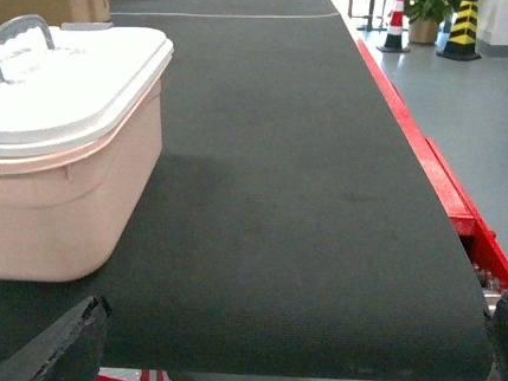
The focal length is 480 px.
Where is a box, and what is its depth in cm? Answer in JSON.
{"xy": [33, 193], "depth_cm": 35.4}
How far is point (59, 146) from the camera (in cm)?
33.6
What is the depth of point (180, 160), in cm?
65.3
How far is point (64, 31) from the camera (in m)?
0.568
